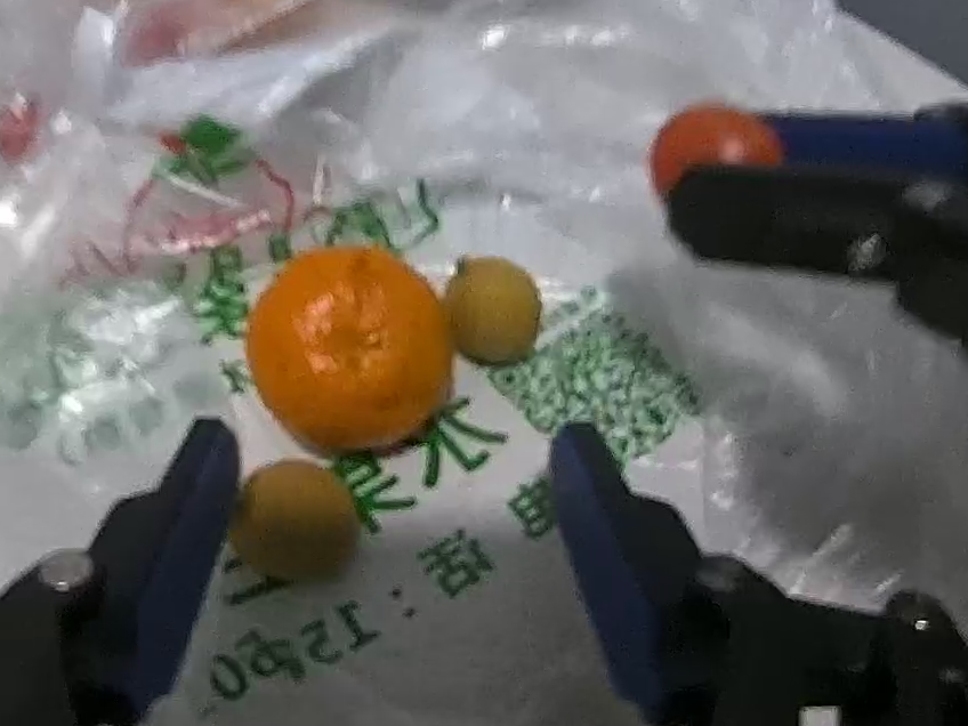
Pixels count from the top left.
If you walked around to the far side and faced the camera, would the tomato at (700, 135) be on your left or right relative to the orange at (351, 352)? Format: JSON -> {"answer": "left"}
Horizontally speaking, is the tomato at (700, 135) between the orange at (351, 352) and the left edge of the image? Format: JSON -> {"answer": "no"}
